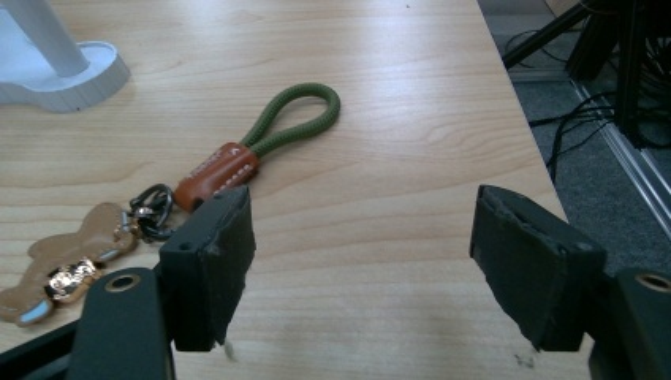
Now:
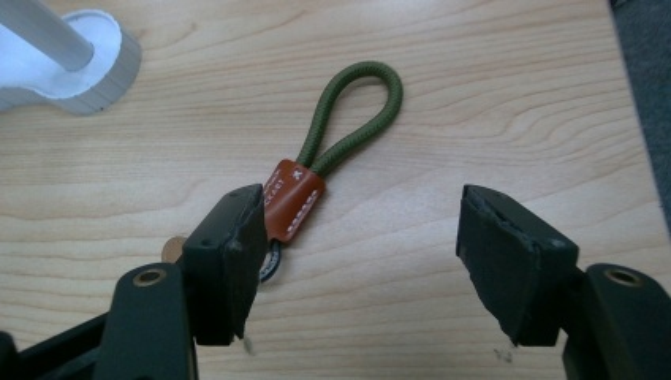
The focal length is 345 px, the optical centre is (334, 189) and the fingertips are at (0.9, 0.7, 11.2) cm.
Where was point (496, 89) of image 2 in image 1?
[419, 111]
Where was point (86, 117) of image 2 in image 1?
[60, 114]
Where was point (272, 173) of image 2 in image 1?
[214, 153]
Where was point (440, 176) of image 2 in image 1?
[366, 167]
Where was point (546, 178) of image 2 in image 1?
[459, 172]
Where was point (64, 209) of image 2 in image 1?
[4, 180]
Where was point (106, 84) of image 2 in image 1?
[89, 88]
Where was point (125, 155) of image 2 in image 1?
[84, 142]
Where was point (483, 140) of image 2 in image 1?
[405, 143]
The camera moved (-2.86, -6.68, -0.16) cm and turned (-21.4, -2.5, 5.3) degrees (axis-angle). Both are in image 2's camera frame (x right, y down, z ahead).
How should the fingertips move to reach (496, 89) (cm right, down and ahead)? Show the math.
Match in image 1: (419, 111)
Lens distortion: small
With the camera's turn undone = (419, 111) rotated by (21.4, 2.5, -5.3) degrees = (437, -58)
Disparity in y = -58 − 89 = -147 px
Pixels from centre = -58 − 189 = -247 px
Depth = (focal length × move down − pixels from centre × move ahead) / disparity = (345 × (-6.68) − (-247) × (-0.16)) / (-147) = (-2304.6 − 39.52) / (-147) = -2344.12 / (-147) = 15.9 cm
Right of the camera = (x − centre x) × depth / focal length = (496 − 334) × 15.9 / 345 = 7.5 cm
Down from the camera = (y − centre y) × depth / focal length = (89 − 189) × 15.9 / 345 = -4.6 cm
From the fingertips = (right, down, depth) − fingertips = (7.5, -4.6, 15.9) − (0.9, 0.7, 11.2) = (6.6, -5.3, 4.7) cm
Would closing now pinch that exact spot? no
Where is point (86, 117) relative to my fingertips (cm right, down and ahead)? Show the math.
Match in image 1: (60, 114)
Lens distortion: small
With the camera's turn undone = (60, 114) rotated by (21.4, 2.5, -5.3) degrees = (32, -4)
Disparity in y = -4 − 117 = -121 px
Pixels from centre = -4 − 189 = -193 px
Depth = (focal length × move down − pixels from centre × move ahead) / disparity = (345 × (-6.68) − (-193) × (-0.16)) / (-121) = (-2304.6 − 30.88) / (-121) = -2335.48 / (-121) = 19.3 cm
Right of the camera ≈ -14.1 cm
Down from the camera ≈ -4.1 cm
From the fingertips = (right, down, depth) − fingertips = (-14.1, -4.1, 19.3) − (0.9, 0.7, 11.2) = (-15.0, -4.8, 8.1) cm
Would closing now pinch that exact spot? no
